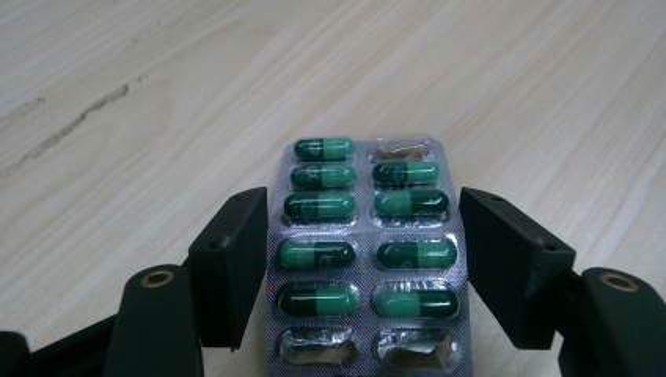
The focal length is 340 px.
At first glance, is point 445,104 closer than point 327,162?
No

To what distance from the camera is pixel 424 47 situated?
0.503 ft

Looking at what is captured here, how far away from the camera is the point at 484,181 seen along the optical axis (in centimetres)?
12.7

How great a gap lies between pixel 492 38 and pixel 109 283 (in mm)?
186

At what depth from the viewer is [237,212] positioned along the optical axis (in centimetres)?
8.1

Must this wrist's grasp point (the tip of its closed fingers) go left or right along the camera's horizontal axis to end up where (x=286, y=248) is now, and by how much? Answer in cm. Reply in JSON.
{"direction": "left", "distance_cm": 2.1}

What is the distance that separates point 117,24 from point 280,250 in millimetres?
159

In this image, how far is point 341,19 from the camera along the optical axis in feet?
0.533

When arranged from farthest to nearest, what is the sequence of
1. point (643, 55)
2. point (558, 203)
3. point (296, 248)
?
point (643, 55), point (558, 203), point (296, 248)

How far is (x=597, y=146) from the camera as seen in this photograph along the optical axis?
129 millimetres

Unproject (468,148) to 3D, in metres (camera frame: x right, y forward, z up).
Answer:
(0.053, 0.133, 0.016)

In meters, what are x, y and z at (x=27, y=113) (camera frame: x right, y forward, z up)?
(-0.135, 0.149, 0.033)

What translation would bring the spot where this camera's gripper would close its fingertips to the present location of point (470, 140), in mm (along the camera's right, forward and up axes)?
(44, 21, 26)

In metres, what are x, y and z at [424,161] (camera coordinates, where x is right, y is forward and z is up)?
(0.028, 0.104, 0.008)

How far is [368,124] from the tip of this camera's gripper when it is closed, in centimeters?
4.2

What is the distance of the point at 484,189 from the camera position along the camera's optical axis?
0.412 ft

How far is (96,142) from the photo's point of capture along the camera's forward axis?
14.2cm

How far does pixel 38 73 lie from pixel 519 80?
218mm

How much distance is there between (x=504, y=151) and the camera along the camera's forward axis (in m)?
0.131

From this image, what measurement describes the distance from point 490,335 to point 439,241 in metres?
0.046

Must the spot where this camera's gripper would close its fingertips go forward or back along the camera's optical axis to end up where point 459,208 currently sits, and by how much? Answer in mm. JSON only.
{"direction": "back", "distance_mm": 17}

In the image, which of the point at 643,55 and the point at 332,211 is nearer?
the point at 332,211

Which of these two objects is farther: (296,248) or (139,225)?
(139,225)

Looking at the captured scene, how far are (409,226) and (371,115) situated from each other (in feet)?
0.217

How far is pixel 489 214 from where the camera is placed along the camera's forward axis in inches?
3.24

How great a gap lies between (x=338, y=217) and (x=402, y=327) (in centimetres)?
3.1

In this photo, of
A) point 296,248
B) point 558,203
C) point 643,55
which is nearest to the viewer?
point 296,248
